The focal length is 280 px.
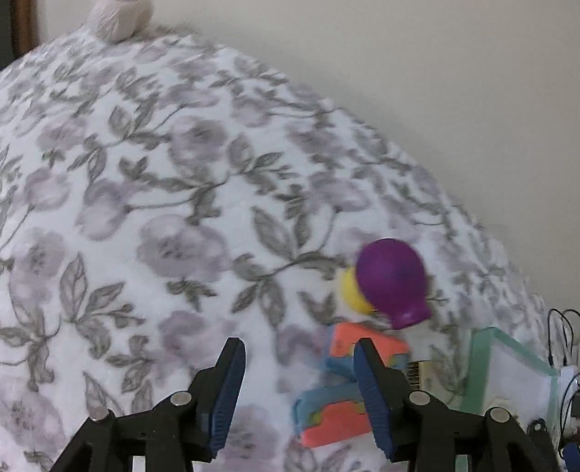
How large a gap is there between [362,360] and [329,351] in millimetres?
101

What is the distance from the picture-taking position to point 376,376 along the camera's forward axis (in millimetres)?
81

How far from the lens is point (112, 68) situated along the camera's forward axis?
29.5cm

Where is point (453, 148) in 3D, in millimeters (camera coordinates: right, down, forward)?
(238, -137, 356)

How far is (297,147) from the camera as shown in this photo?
0.305 m

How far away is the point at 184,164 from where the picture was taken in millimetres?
250

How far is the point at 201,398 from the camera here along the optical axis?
7.1cm

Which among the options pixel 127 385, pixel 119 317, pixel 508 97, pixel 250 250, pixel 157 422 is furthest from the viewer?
pixel 508 97

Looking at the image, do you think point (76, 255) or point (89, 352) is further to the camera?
point (76, 255)

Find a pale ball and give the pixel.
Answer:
(121, 15)

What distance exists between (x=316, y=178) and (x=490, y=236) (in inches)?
11.73

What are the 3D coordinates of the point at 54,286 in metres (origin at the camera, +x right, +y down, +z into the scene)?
(-0.185, 0.031, 0.162)

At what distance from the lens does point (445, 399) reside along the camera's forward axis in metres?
0.215

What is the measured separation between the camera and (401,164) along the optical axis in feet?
1.165

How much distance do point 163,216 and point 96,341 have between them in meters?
0.113

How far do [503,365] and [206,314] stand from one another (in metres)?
0.352

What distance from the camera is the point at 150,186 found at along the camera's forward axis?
229mm

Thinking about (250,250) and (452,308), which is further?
(452,308)
